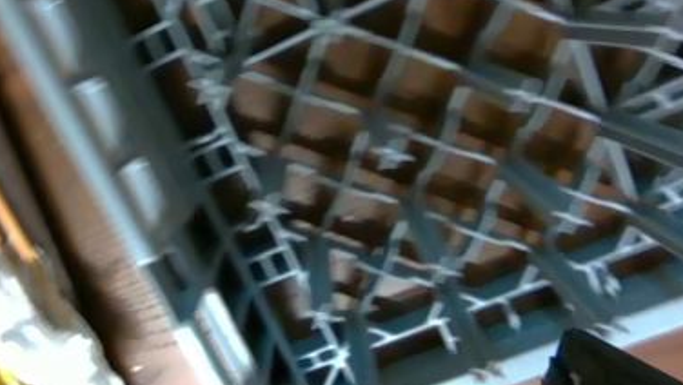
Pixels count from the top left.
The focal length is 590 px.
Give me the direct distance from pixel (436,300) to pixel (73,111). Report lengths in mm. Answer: That's roughly 210 millimeters.
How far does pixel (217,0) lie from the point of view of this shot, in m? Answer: It's 0.285 meters away.
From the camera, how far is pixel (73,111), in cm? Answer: It's about 21.5 centimeters away.
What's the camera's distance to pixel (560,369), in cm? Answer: That's 10.0 centimeters.
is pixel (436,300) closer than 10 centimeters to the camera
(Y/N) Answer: N
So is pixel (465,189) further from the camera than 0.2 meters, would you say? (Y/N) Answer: Y
